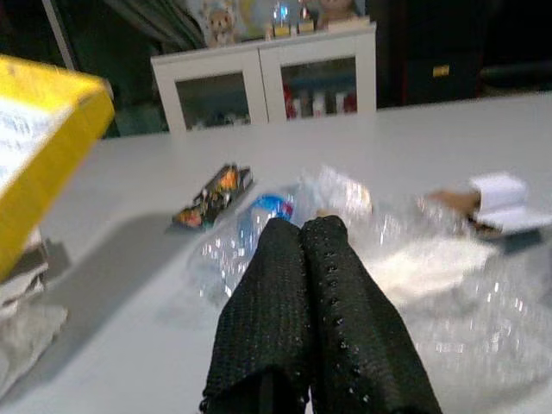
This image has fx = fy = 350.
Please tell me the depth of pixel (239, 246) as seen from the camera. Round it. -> About 25cm from the camera.
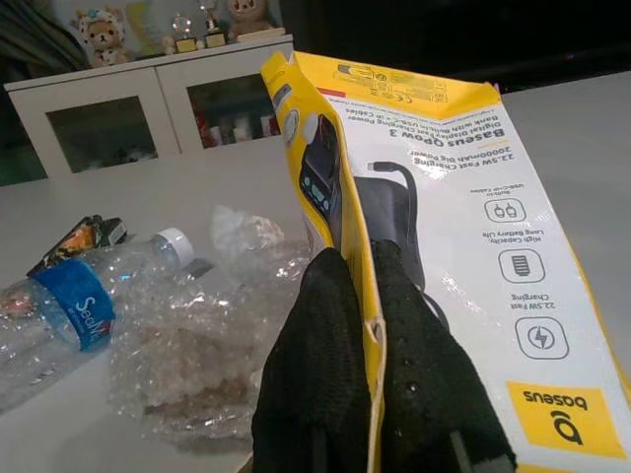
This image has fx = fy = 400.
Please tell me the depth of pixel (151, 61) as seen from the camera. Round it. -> About 102cm from the camera.
